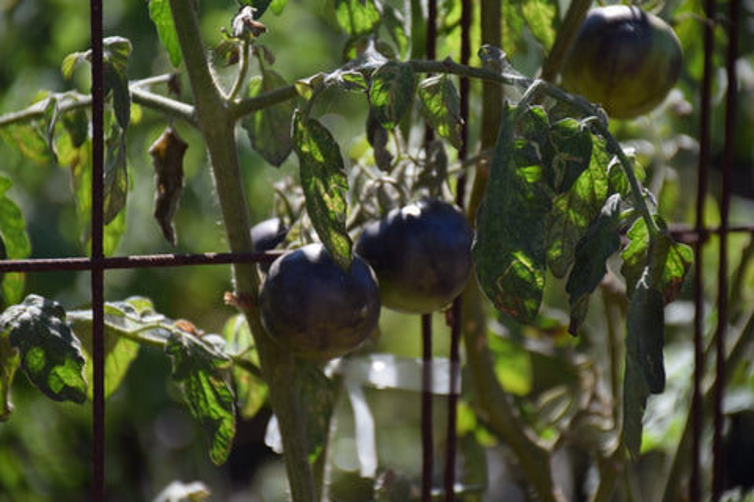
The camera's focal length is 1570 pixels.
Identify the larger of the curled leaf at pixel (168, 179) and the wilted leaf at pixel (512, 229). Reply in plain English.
The larger object between the curled leaf at pixel (168, 179) and the wilted leaf at pixel (512, 229) turns out to be the wilted leaf.
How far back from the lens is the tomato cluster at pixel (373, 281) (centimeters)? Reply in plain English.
The range from the camera to the tomato cluster at pixel (373, 281) is 62.5 cm.
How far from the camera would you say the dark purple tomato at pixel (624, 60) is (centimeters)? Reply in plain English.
The dark purple tomato at pixel (624, 60) lies at roughly 69.5 cm from the camera.
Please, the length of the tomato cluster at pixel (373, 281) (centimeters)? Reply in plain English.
The actual length of the tomato cluster at pixel (373, 281) is close to 9.0 cm.
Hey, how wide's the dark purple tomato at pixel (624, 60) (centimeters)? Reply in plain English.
The dark purple tomato at pixel (624, 60) measures 5.1 cm across.
